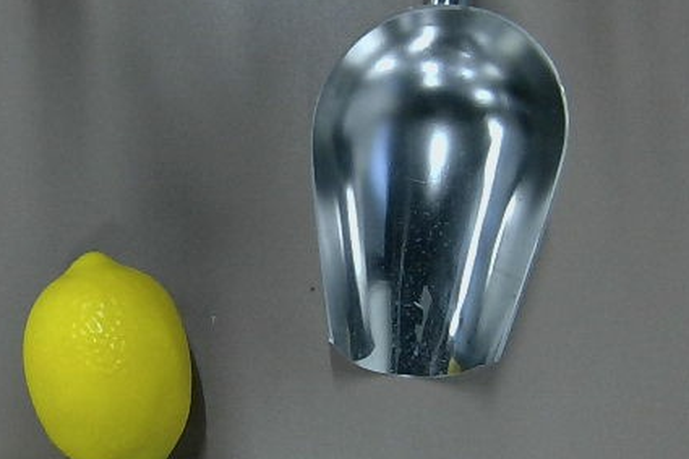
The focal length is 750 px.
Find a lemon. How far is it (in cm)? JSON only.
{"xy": [106, 356], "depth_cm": 27.6}
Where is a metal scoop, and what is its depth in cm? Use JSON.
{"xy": [441, 112], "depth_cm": 28.7}
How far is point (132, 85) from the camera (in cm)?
34.2
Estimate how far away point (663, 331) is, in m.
0.32
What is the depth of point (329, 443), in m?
0.33
